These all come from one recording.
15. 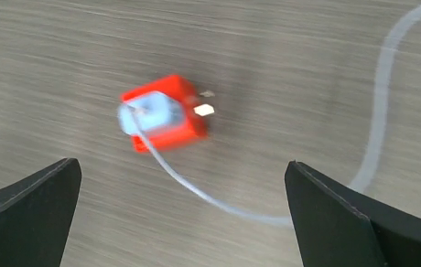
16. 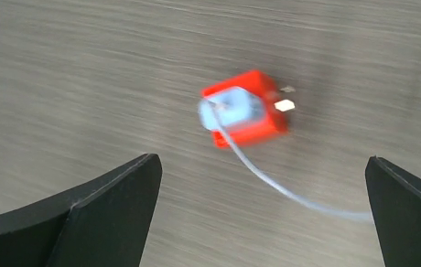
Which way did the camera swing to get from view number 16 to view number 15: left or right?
right

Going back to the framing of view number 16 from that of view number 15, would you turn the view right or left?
left

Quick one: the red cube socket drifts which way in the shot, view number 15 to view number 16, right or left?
right

